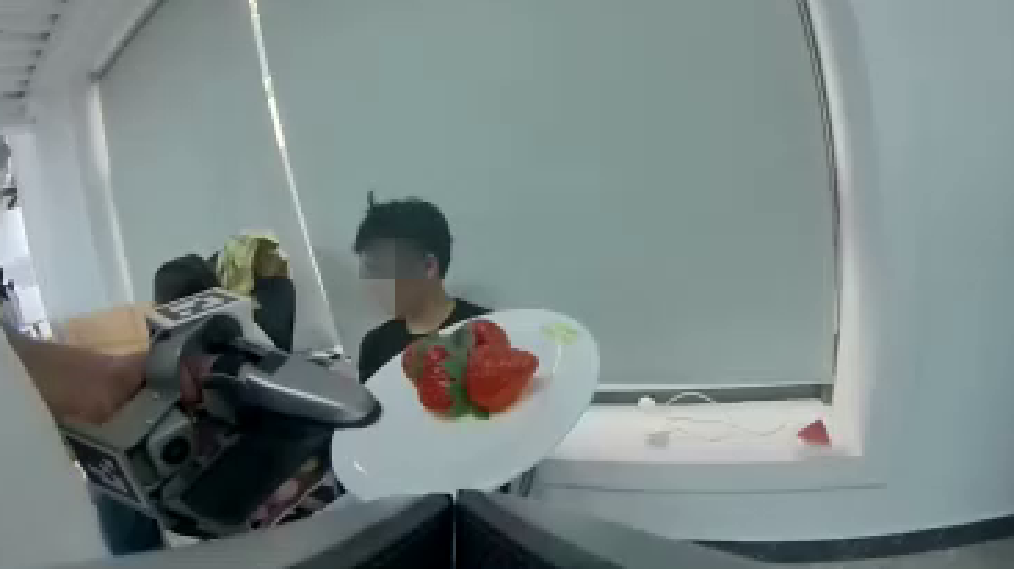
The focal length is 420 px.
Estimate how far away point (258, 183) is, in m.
1.191
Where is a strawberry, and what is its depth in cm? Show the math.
Pixel: (501, 371)
Edge pixels: (481, 408), (510, 348)
Size in pixels = √((510 - 481)² + (408 - 348)²) = 67 px
Physical size ≈ 3.4 cm
Distance = focal length × physical size / size in pixels = 420 × 3.4 / 67 = 21.3 cm
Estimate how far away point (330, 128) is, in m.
1.065
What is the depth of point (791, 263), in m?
0.749
